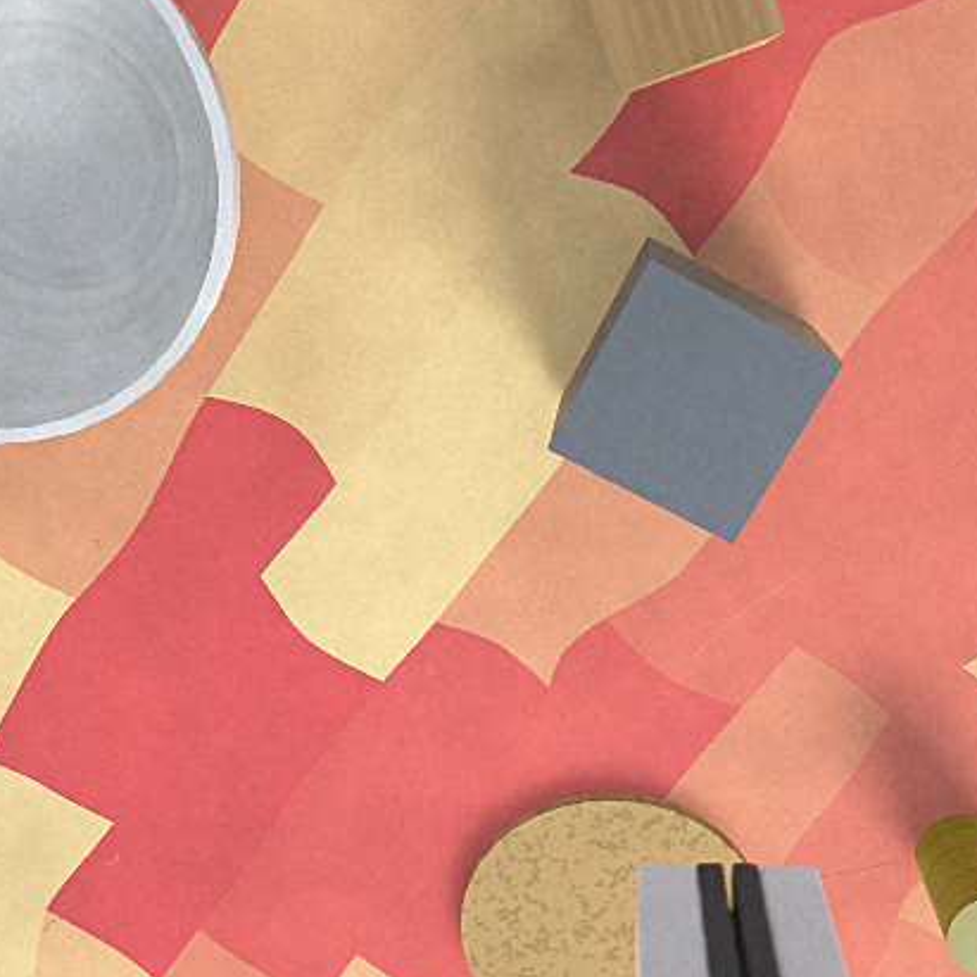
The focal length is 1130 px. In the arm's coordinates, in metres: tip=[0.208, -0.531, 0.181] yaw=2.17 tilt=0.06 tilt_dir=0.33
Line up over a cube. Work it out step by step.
Cube: pixel (692, 391)
Going straight down, the gripper lands at: (675, 468)
Offset right in the picture ≈ 0.003 m
Offset up in the picture ≈ 0.017 m
Picture right, in the arm's axes = (cos(yaw), sin(yaw)) = (cos(2.17), sin(2.17)) = (-0.564, 0.826)
Picture up, in the arm's axes = (-sin(yaw), cos(yaw)) = (-0.826, -0.564)
Move = offset right * picture right + offset up * picture up = 0.003 * (-0.564, 0.826) + 0.017 * (-0.826, -0.564) = (-0.016, -0.007) m
New position = tip + move = (0.208, -0.531) + (-0.016, -0.007) = (0.192, -0.538) m
Distance to move = sqrt((-0.016)^2 + (-0.007)^2) = 0.017 m
Lined up already (within 0.02 m)? 0.017 < 0.02, so yes
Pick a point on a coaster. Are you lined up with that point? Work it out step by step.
Coaster: pixel (576, 906)
Going straight down, the gripper lands at: (675, 468)
Offset right in the picture ≈ -0.025 m
Offset up in the picture ≈ -0.143 m
Picture right, in the arm's axes = (cos(yaw), sin(yaw)) = (cos(2.17), sin(2.17)) = (-0.564, 0.826)
Picture up, in the arm's axes = (-sin(yaw), cos(yaw)) = (-0.826, -0.564)
Move = offset right * picture right + offset up * picture up = -0.025 * (-0.564, 0.826) + (-0.143) * (-0.826, -0.564) = (0.132, 0.060) m
New position = tip + move = (0.208, -0.531) + (0.132, 0.060) = (0.340, -0.471) m
Distance to move = sqrt(0.132^2 + 0.060^2) = 0.145 m
Lined up (within 0.02 m)? 0.145 >= 0.02, so no
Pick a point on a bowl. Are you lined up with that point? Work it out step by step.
Bowl: pixel (15, 167)
Going straight down, the gripper lands at: (675, 468)
Offset right in the picture ≈ -0.154 m
Offset up in the picture ≈ 0.060 m
Picture right, in the arm's axes = (cos(yaw), sin(yaw)) = (cos(2.17), sin(2.17)) = (-0.564, 0.826)
Picture up, in the arm's axes = (-sin(yaw), cos(yaw)) = (-0.826, -0.564)
Move = offset right * picture right + offset up * picture up = -0.154 * (-0.564, 0.826) + 0.060 * (-0.826, -0.564) = (0.037, -0.161) m
New position = tip + move = (0.208, -0.531) + (0.037, -0.161) = (0.245, -0.692) m
Distance to move = sqrt(0.037^2 + (-0.161)^2) = 0.165 m
Lined up (within 0.02 m)? 0.165 >= 0.02, so no
